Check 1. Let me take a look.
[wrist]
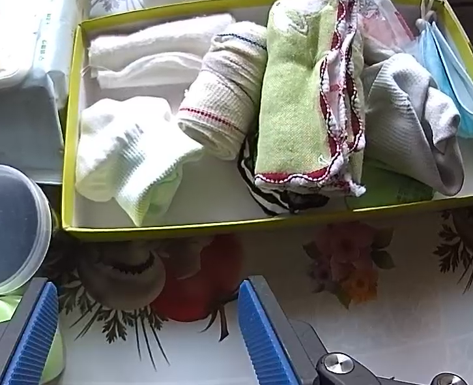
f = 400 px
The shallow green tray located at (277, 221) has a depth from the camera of 21.1 cm.
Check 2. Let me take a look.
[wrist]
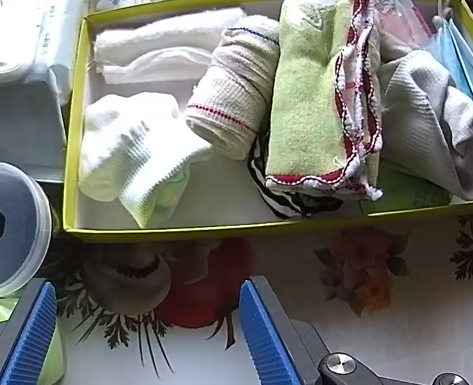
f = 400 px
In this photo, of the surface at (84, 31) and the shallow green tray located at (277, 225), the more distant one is the surface at (84, 31).
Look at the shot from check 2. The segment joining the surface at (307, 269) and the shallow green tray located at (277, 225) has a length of 4.3 cm.
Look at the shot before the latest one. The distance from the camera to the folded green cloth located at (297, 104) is 20.1 cm.
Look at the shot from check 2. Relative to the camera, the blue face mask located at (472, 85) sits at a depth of 22.4 cm.
